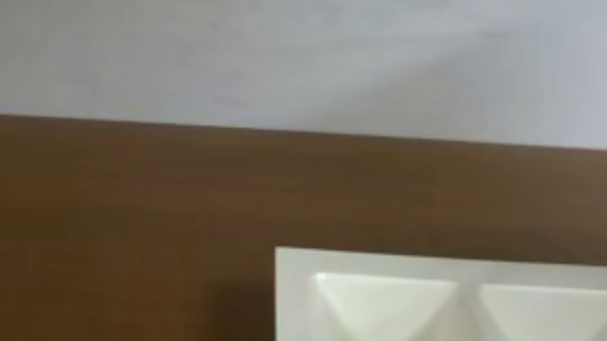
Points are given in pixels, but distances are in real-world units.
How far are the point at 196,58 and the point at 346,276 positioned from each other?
1.000 feet

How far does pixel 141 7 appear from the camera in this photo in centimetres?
57.3

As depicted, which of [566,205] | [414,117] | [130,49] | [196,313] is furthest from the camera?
[414,117]

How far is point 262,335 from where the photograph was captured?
37.6cm

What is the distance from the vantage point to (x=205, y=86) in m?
0.603

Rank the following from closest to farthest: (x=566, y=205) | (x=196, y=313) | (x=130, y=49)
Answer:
(x=196, y=313) < (x=566, y=205) < (x=130, y=49)

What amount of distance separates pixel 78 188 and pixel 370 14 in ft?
0.875

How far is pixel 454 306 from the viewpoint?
1.146 feet

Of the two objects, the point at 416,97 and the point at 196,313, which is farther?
the point at 416,97

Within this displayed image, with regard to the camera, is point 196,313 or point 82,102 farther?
point 82,102

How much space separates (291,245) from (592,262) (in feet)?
0.629

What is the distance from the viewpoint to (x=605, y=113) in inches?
24.81

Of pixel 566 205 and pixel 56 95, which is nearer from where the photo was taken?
pixel 566 205

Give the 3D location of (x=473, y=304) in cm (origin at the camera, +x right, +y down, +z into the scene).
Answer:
(7.8, 6.3, 34.3)

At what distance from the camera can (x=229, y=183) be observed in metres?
0.529

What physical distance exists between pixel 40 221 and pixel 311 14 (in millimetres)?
269

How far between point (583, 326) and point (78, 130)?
41.4cm

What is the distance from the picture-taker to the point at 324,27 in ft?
1.930

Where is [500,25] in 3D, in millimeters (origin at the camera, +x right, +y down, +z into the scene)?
(152, -114, 595)

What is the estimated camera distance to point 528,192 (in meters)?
0.556

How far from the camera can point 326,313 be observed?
352mm

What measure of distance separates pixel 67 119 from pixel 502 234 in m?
0.369

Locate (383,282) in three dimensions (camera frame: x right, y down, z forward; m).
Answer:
(0.037, 0.054, 0.348)
